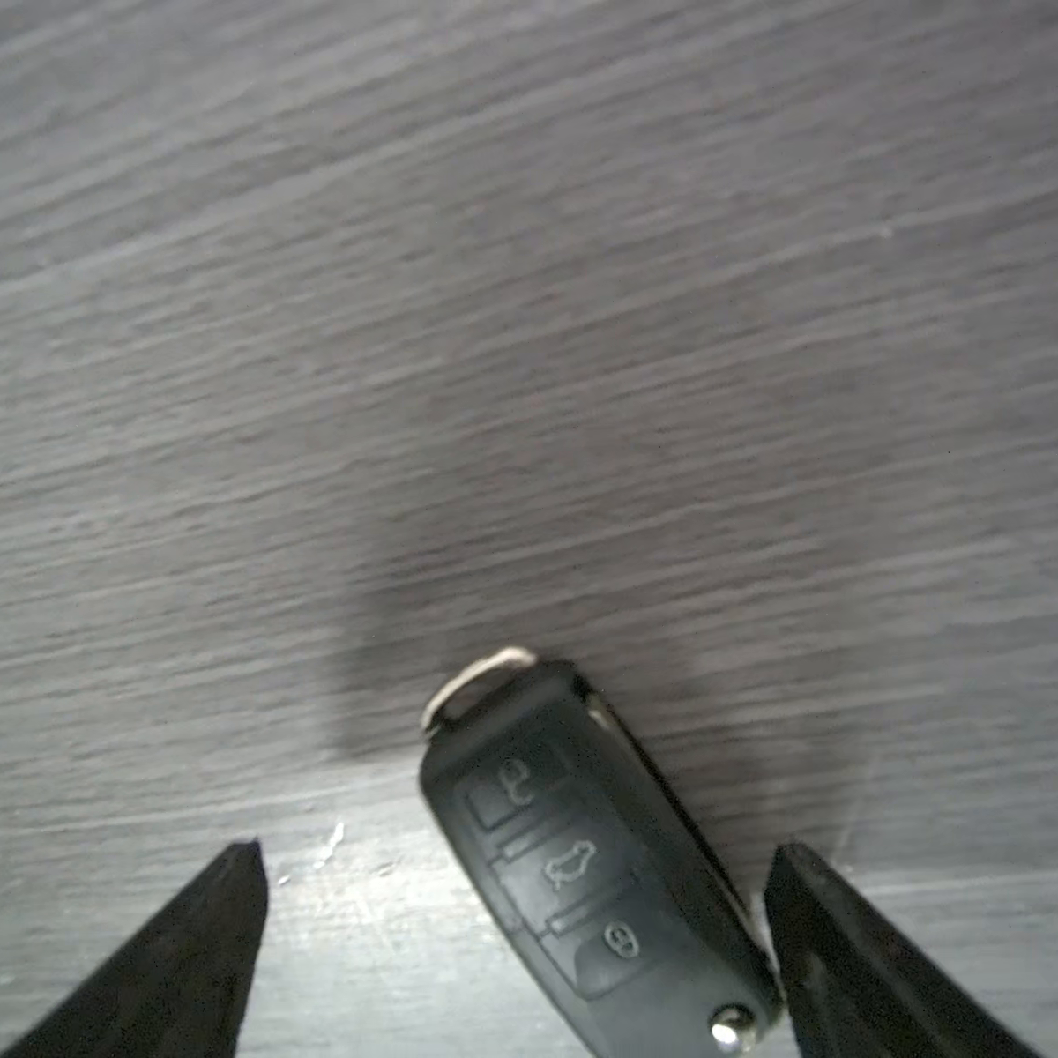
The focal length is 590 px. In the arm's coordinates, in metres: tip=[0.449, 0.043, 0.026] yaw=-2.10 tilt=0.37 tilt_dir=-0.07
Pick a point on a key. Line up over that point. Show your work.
Key: pixel (573, 872)
Going straight down, the gripper lands at: (539, 870)
Offset right in the image ≈ 0.006 m
Offset up in the image ≈ 0.004 m
Image right, in the arm's axes = (cos(yaw), sin(yaw)) = (cos(-2.10), sin(-2.10)) = (-0.505, -0.863)
Image up, in the arm's axes = (-sin(yaw), cos(yaw)) = (0.863, -0.505)
Move = offset right * image right + offset up * image up = 0.006 * (-0.505, -0.863) + 0.004 * (0.863, -0.505) = (0.000, -0.007) m
Target = tip + move = (0.449, 0.043) + (0.000, -0.007) = (0.449, 0.036) m
Length of the move = sqrt(0.000^2 + (-0.007)^2) = 0.007 m
Already lined up (within 0.02 m)? 0.007 < 0.02, so yes
